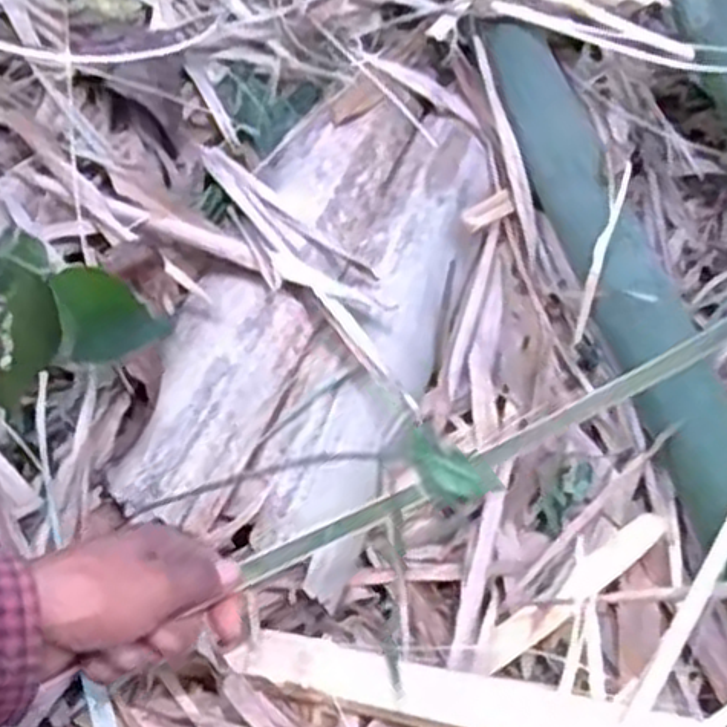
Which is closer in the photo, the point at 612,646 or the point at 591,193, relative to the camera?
the point at 612,646

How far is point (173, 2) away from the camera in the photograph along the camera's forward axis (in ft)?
2.74

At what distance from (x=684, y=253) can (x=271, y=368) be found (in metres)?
0.35

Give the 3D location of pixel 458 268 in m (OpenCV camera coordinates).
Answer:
(0.068, -0.068, 0.766)

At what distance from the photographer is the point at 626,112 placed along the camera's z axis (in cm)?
84.7

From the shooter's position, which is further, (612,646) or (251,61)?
(251,61)

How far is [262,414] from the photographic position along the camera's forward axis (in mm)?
656

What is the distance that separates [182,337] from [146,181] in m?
0.13

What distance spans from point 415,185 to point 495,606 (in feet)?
1.05

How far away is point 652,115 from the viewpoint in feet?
2.79

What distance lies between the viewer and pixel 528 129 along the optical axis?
81.2cm

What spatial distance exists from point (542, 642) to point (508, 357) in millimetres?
201

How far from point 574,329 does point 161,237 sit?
296mm

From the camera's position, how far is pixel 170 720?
55.7 centimetres

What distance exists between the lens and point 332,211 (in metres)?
0.76

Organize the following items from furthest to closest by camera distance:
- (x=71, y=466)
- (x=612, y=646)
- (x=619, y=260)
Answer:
(x=619, y=260), (x=612, y=646), (x=71, y=466)

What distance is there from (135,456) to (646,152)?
18.77 inches

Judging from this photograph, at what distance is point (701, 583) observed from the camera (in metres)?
0.61

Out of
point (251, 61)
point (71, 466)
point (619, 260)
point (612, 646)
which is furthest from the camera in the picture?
point (251, 61)

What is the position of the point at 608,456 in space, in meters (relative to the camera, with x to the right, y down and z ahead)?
(0.163, 0.062, 0.706)

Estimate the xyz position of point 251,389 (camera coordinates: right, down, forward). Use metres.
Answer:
(-0.071, 0.016, 0.658)

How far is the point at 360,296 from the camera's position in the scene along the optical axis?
0.71 metres
